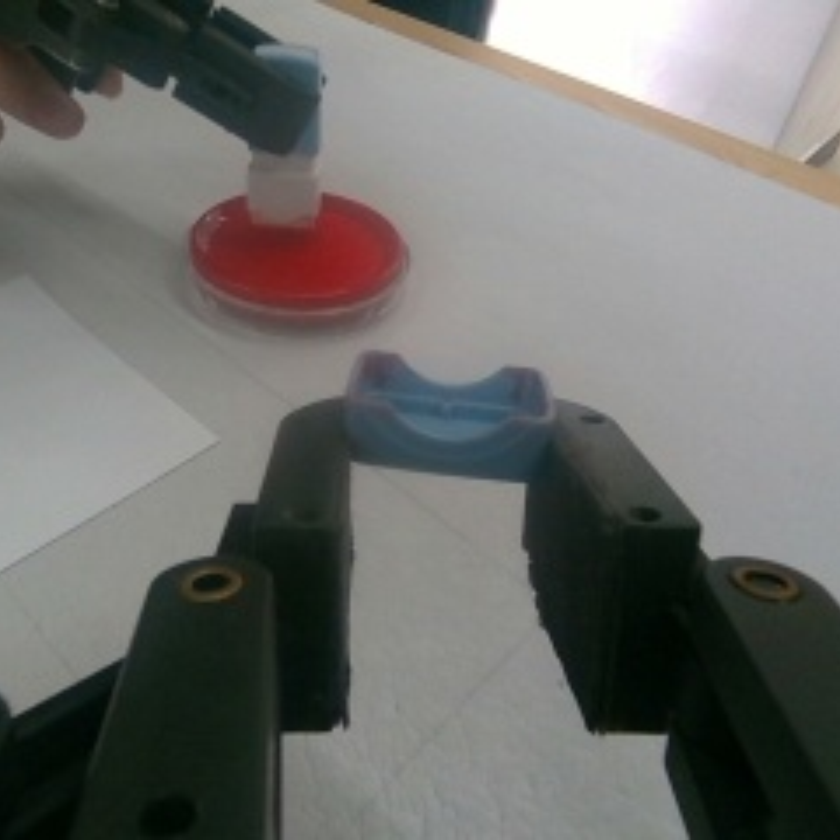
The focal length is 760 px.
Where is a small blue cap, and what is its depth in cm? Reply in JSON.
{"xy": [446, 411], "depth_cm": 8.2}
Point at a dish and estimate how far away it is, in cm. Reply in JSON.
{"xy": [302, 264], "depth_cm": 26.2}
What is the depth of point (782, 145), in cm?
155.7
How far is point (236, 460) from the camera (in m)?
0.21
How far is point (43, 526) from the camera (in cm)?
18.8
